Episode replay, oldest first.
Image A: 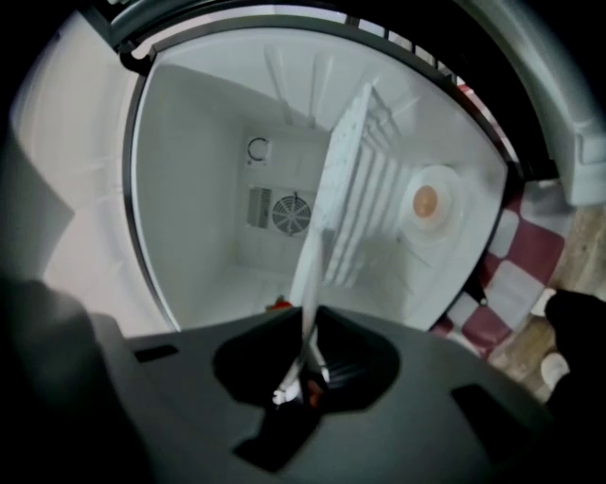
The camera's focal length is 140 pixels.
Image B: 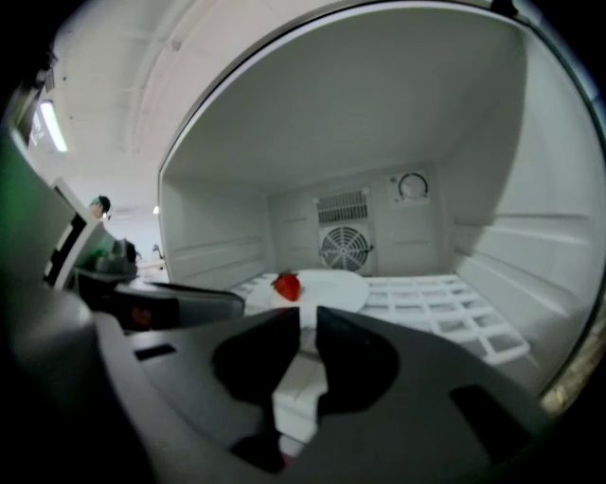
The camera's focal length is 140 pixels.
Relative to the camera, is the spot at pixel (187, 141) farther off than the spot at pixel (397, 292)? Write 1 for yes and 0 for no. 0
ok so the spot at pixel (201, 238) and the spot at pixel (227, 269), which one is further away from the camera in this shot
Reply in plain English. Depth comparison of the spot at pixel (201, 238) and the spot at pixel (227, 269): the farther is the spot at pixel (227, 269).
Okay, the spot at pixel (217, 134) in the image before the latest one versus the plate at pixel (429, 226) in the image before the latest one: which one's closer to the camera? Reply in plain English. Comparing the spot at pixel (217, 134) in the image before the latest one with the plate at pixel (429, 226) in the image before the latest one, the nearer to the camera is the spot at pixel (217, 134) in the image before the latest one.
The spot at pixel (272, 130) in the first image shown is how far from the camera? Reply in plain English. The spot at pixel (272, 130) in the first image shown is at a depth of 235 millimetres.
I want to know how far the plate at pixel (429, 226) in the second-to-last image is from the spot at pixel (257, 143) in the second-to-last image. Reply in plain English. Taking depth into account, the plate at pixel (429, 226) in the second-to-last image and the spot at pixel (257, 143) in the second-to-last image are 358 millimetres apart.
